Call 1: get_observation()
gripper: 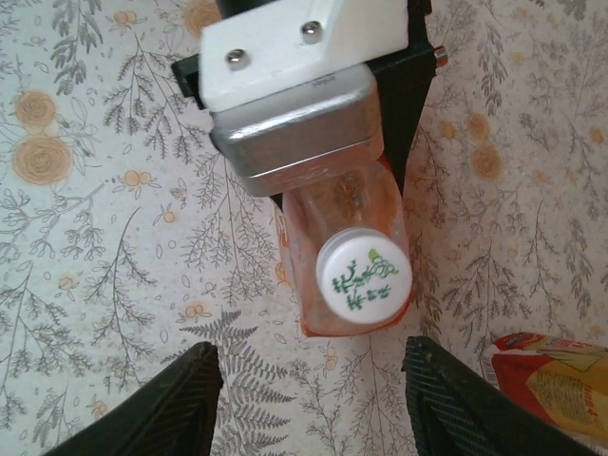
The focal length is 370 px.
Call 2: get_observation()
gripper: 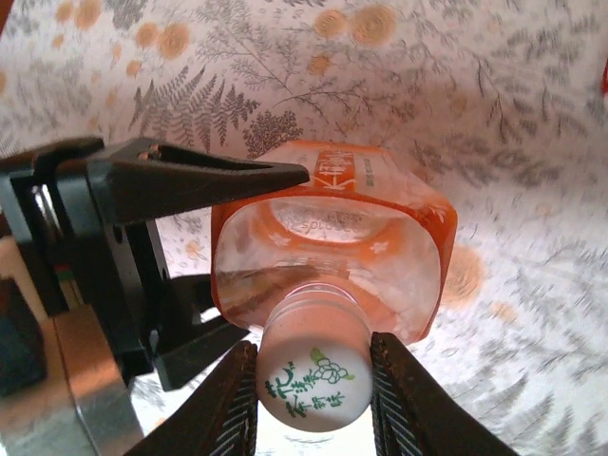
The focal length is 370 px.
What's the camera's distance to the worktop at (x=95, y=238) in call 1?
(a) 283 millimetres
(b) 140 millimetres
a
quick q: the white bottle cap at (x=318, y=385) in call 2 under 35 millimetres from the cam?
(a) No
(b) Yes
a
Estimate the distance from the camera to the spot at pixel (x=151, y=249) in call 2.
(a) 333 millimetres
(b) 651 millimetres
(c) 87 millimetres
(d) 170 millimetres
d
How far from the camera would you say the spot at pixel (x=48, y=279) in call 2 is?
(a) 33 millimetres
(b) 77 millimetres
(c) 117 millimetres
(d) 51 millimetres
c
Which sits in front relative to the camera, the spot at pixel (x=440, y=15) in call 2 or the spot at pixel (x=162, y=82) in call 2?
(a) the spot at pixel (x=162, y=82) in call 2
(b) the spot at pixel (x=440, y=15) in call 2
b
